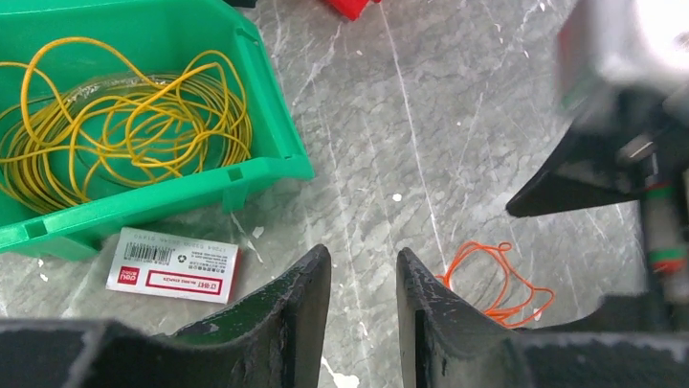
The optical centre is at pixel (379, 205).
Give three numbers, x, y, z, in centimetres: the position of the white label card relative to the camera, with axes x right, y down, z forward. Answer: [-12.8, 3.7, 25.2]
